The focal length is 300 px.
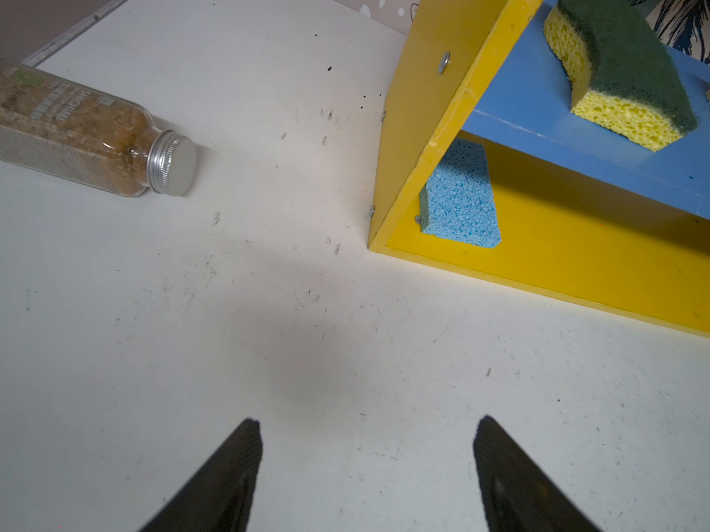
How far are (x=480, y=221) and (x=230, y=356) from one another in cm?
23.4

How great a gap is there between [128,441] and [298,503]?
0.10 meters

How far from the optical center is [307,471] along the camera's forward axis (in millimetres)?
190

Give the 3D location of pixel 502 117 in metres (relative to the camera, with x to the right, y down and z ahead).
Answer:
(0.073, -0.069, 0.145)

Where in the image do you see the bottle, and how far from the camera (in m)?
(66, 129), 0.188 m

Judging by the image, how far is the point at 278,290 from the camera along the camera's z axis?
0.759 feet

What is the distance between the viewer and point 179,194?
0.23 meters

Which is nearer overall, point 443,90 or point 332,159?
point 443,90

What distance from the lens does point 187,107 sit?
28.0 cm

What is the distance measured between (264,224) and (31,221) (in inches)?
5.86

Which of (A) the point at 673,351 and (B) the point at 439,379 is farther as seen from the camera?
(A) the point at 673,351

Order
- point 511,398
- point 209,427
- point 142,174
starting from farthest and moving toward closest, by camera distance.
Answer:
point 511,398 > point 142,174 > point 209,427

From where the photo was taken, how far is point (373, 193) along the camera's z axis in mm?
292

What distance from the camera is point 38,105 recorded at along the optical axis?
188mm

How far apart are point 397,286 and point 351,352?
2.64 inches

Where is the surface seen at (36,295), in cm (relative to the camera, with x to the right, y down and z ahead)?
(-19.7, 1.7, 19.3)

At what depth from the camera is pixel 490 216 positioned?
28.3 cm

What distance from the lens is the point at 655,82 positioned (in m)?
0.15
